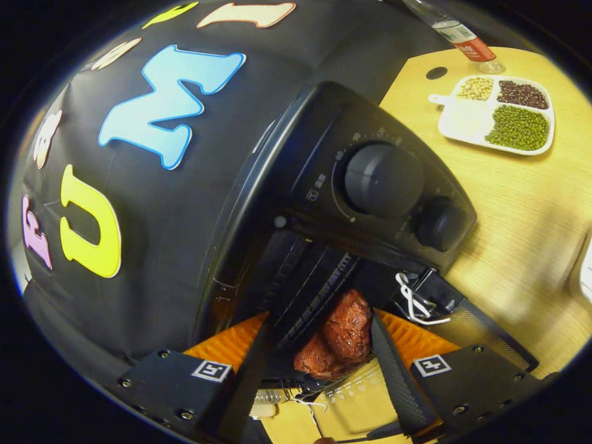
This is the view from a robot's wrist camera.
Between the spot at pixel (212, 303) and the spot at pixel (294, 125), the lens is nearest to the spot at pixel (294, 125).
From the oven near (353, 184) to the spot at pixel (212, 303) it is 10.2 cm.
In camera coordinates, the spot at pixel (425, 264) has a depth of 13.7 cm.
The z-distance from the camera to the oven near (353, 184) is 8.1 cm.
